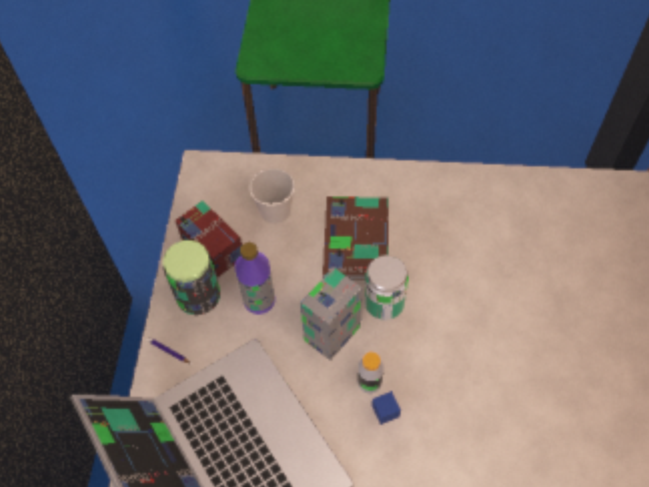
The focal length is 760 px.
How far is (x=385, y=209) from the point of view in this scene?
1557 mm

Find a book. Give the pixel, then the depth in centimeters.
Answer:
[355,233], 152.8 centimeters

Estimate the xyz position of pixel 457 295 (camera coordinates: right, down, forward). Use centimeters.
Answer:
(25.5, 10.1, 146.8)

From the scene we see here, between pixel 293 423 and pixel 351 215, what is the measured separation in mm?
449

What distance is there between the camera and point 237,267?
1.347m

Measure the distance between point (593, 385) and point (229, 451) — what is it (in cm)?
65.5

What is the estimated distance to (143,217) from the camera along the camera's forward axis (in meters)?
2.520

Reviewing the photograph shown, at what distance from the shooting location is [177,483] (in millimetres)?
1222

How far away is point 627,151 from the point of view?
222.6cm

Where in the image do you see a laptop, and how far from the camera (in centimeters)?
[215,463], 129.3 centimeters

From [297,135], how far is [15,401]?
1431 mm

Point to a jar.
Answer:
(385,287)

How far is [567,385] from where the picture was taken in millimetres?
1369

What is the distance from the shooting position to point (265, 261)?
1348 mm

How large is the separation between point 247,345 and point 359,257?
0.283m

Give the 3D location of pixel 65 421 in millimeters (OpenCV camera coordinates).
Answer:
(-650, 447, 1869)

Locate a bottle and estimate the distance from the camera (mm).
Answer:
(255, 279), 1341 mm

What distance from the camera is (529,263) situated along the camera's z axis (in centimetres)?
150.1
